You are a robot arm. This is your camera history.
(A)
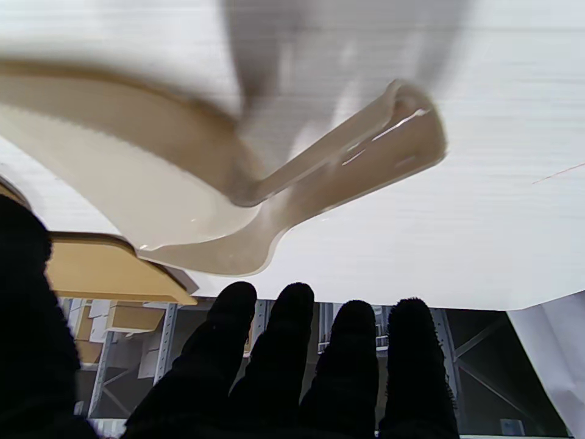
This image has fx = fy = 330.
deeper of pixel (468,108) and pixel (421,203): pixel (421,203)
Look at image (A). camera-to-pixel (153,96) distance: 181 mm
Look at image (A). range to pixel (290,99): 177 mm
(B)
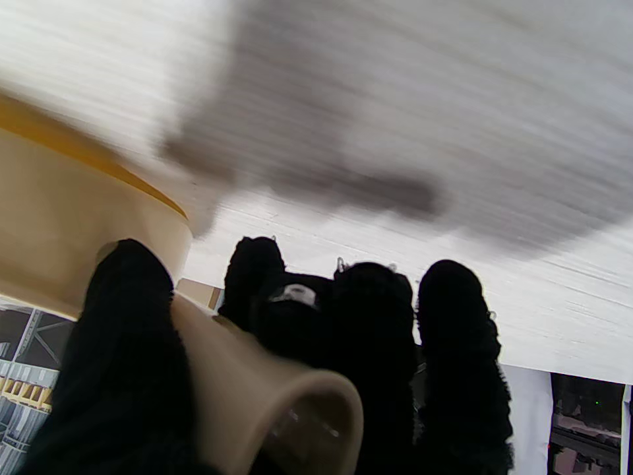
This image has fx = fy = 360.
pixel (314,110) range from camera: 78 mm
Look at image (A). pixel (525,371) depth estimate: 633 mm
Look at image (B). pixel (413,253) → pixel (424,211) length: 48 mm
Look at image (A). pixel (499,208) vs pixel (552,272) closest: pixel (499,208)
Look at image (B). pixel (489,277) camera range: 157 mm
